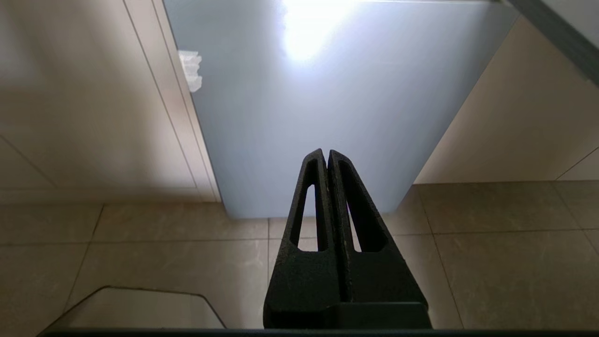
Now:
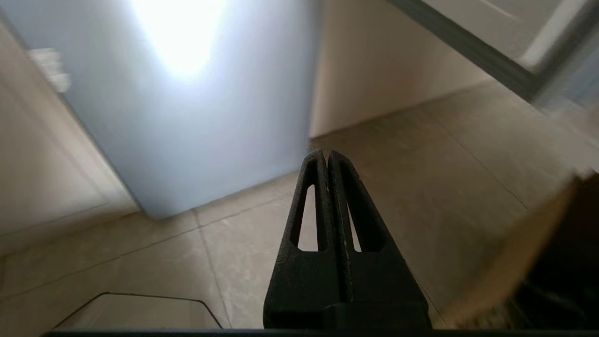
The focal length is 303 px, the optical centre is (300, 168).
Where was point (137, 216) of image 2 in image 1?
[216, 207]
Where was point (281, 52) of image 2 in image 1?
[418, 100]
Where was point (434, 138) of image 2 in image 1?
[556, 227]
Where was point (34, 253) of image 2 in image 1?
[126, 210]
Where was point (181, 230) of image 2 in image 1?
[250, 236]
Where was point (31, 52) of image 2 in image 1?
[179, 53]
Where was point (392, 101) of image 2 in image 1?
[518, 171]
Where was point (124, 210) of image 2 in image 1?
[207, 197]
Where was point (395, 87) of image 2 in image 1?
[529, 158]
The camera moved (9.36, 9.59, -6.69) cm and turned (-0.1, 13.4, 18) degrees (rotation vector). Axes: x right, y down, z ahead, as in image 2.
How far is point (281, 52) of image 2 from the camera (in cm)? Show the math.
Same point in image 1: (418, 100)
Lens distortion: small
Corrected for the turn = (418, 100) rotated by (0.1, -13.4, -18) degrees = (318, 82)
Parallax in x = 318 - 281 = 37 px
Pixels from centre = 318 - 300 = 18 px
Depth = (focal length * move right - pixels from centre * move ahead) / parallax = (303 * 9.36 - 18 * (-6.69)) / 37 = (2836.08 - (-120.42)) / 37 = 2956.5 / 37 = 79.9 cm
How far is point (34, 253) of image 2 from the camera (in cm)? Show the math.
Same point in image 1: (126, 210)
Lens distortion: small
Corrected for the turn = (126, 210) rotated by (0.1, -13.4, -18) degrees = (44, 290)
Parallax in y = 290 - 253 = 37 px
Pixels from centre = 290 - 168 = 122 px
Depth = (focal length * move down - pixels from centre * move ahead) / parallax = (303 * 9.59 - 122 * (-6.69)) / 37 = (2905.77 - (-816.18)) / 37 = 3721.95 / 37 = 100.6 cm
